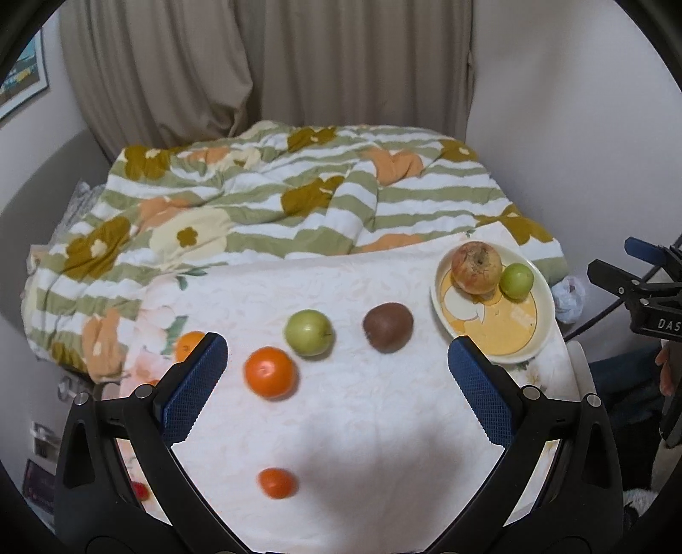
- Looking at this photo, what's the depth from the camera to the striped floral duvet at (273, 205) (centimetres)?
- 75cm
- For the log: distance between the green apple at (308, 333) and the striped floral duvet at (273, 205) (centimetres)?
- 56cm
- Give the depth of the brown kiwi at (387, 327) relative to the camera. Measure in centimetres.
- 28cm
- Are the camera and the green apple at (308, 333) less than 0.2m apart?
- no
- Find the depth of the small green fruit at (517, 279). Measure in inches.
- 12in
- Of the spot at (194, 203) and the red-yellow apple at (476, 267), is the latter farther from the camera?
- no
